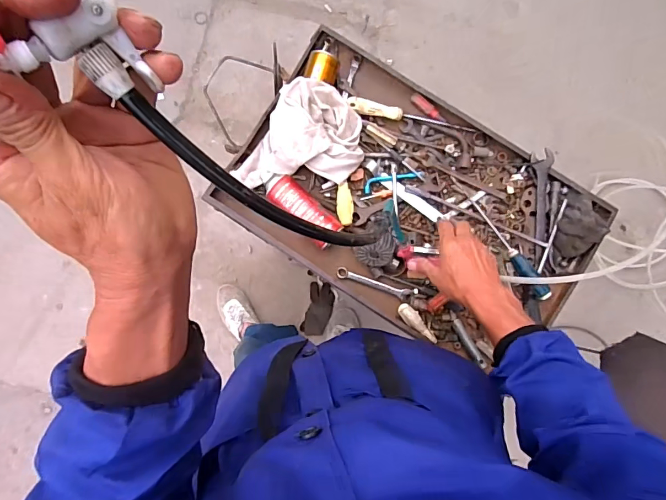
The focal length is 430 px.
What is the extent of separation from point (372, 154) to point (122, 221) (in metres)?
0.626

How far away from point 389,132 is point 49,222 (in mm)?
653

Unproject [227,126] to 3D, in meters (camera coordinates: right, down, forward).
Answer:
(-0.351, -0.416, 1.442)

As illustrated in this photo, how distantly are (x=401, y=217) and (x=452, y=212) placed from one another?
0.095 m

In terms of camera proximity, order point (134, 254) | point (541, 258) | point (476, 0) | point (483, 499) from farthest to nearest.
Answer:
point (476, 0), point (541, 258), point (483, 499), point (134, 254)

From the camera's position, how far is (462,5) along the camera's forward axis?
1.411 metres

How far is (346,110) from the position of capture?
748 millimetres

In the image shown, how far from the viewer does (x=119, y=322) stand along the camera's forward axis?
24.8 centimetres

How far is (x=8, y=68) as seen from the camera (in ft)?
0.568

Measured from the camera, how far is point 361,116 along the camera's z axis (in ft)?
2.571

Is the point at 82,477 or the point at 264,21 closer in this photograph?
the point at 82,477

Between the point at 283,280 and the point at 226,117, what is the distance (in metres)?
0.594

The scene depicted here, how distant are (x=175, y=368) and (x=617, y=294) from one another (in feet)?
4.828

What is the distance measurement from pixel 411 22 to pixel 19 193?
4.969ft

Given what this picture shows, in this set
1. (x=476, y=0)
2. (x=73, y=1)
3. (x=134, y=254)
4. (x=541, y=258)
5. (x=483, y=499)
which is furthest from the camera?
(x=476, y=0)

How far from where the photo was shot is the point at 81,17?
18.1cm

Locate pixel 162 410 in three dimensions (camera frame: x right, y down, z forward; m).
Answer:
(-0.112, 0.106, 0.285)

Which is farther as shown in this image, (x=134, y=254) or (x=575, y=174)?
(x=575, y=174)

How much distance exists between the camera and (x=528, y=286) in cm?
76.1

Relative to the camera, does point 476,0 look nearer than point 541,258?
No

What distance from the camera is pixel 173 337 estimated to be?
0.915ft

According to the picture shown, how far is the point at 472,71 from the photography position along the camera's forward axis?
1453 mm

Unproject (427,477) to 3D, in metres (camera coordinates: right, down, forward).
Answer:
(0.066, 0.157, 0.296)
